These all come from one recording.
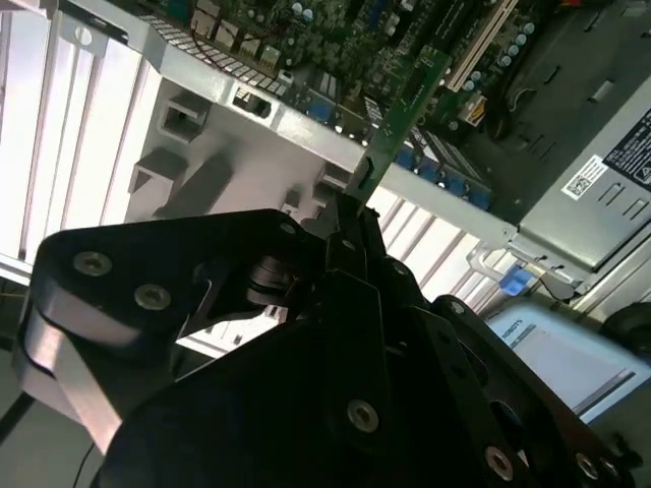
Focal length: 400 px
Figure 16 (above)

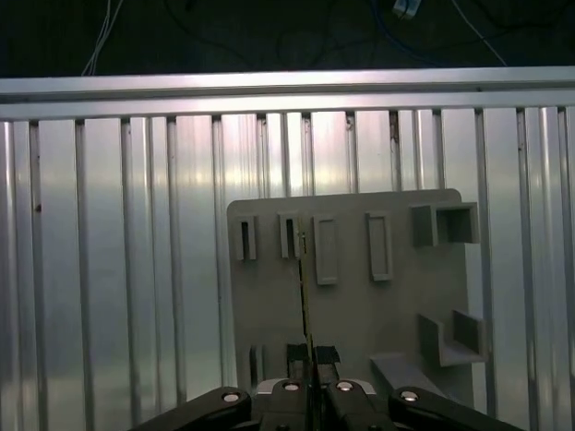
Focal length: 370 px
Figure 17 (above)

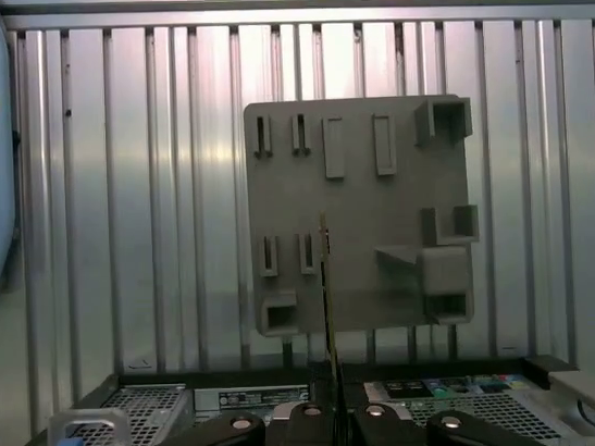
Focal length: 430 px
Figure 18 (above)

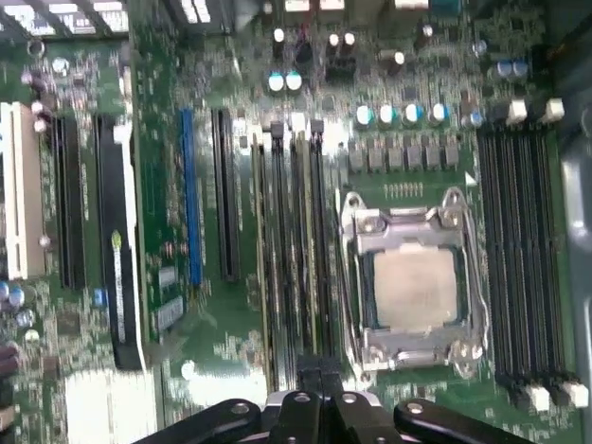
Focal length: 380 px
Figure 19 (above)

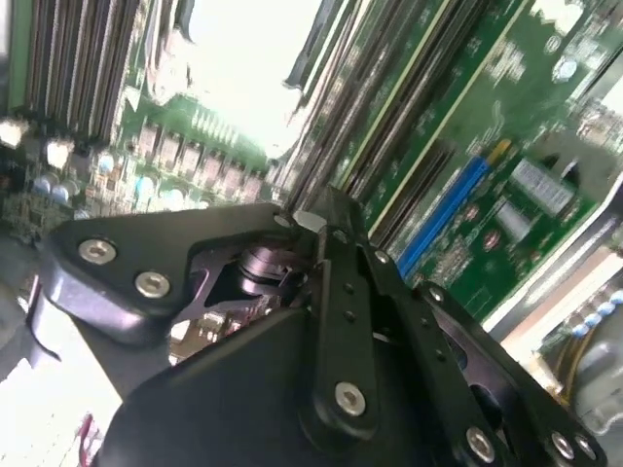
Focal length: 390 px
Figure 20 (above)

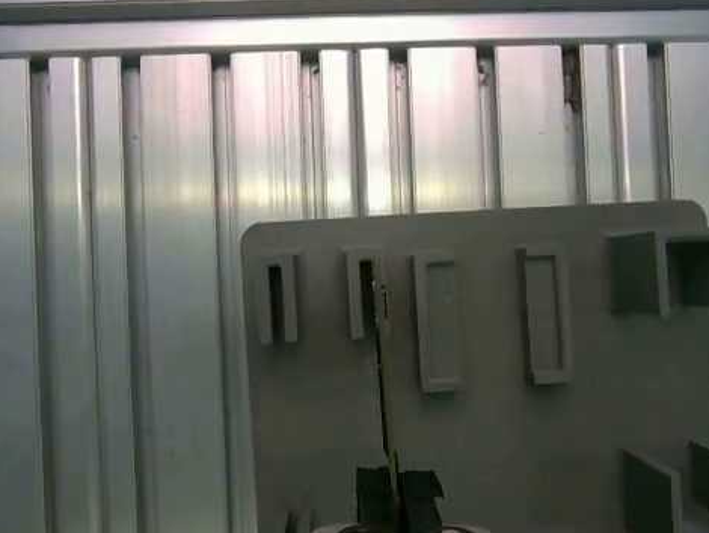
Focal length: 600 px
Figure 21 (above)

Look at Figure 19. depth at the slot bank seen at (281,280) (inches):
7.8
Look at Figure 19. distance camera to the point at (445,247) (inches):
7.9
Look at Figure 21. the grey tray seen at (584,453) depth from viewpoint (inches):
10.3
